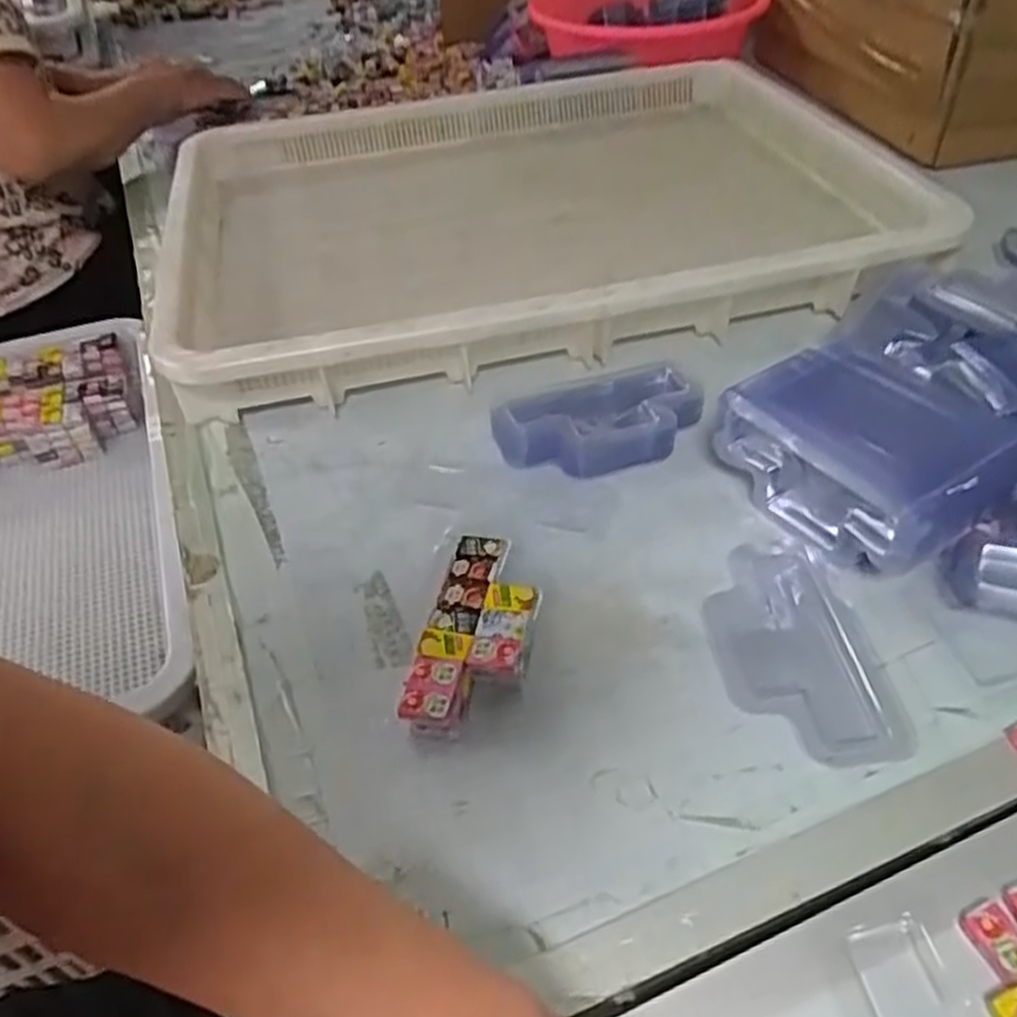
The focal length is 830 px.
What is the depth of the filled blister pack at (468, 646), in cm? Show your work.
Edge pixels: (509, 540), (440, 734)
True size ~ 10.6 cm
Size in the image = sqrt((509 - 440)**2 + (734 - 540)**2) = 206 px
Distance = focal length * true size / size in the image = 830 * 10.6 / 206 = 42.7 cm
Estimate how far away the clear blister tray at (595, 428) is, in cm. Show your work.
Edge pixels: (499, 451), (702, 400)
True size ~ 14.0 cm
Size in the image = sqrt((702 - 499)**2 + (451 - 400)**2) = 209 px
Distance = focal length * true size / size in the image = 830 * 14.0 / 209 = 55.6 cm
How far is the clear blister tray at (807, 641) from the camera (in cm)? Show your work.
Edge pixels: (742, 544), (855, 765)
True size ~ 12.8 cm
Size in the image = sqrt((855 - 742)**2 + (765 - 544)**2) = 248 px
Distance = focal length * true size / size in the image = 830 * 12.8 / 248 = 42.8 cm
